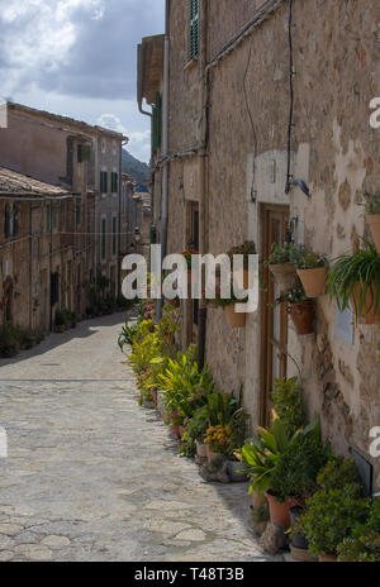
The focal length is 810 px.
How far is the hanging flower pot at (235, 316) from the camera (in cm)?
690.0
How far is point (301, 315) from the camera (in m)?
4.83
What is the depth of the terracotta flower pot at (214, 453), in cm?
652.3
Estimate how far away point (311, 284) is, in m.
4.59
